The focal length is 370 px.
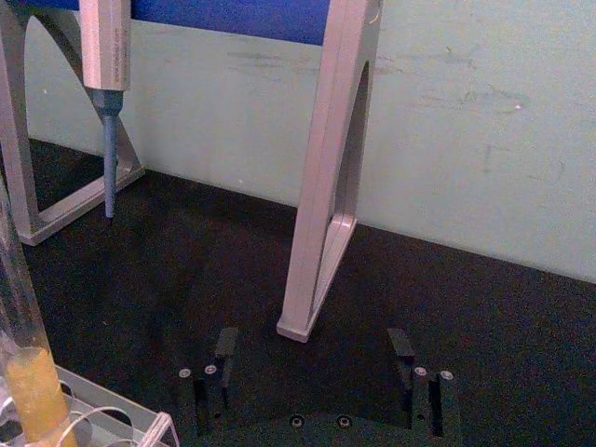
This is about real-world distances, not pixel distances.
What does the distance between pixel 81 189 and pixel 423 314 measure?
0.390 meters

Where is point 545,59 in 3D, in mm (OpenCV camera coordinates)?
(197, -130, 287)

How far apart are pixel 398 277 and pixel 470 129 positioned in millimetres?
151

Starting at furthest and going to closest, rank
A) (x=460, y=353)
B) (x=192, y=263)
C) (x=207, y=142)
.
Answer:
1. (x=207, y=142)
2. (x=192, y=263)
3. (x=460, y=353)

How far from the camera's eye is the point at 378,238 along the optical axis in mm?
398

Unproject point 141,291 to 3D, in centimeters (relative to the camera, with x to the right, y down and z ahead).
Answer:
(-13.6, 5.9, 32.1)

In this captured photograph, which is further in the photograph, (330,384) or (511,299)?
(511,299)

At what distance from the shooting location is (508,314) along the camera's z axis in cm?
32.2

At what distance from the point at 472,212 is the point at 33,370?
372 millimetres

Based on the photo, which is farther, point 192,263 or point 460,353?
point 192,263

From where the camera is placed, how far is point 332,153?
226mm

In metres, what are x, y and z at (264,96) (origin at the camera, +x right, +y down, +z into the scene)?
(-0.034, -0.134, 0.386)

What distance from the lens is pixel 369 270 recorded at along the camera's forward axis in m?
0.356

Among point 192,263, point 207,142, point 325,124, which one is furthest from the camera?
point 207,142

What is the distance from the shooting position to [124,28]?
0.775 feet

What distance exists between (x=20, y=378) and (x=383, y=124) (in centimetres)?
32.9

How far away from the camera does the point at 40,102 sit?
501 mm

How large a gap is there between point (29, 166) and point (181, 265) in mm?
164

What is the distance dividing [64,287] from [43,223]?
88mm

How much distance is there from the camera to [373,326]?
0.996 feet

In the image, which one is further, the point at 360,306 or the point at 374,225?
the point at 374,225

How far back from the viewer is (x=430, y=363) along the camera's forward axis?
278 millimetres

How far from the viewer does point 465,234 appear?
38.7 cm
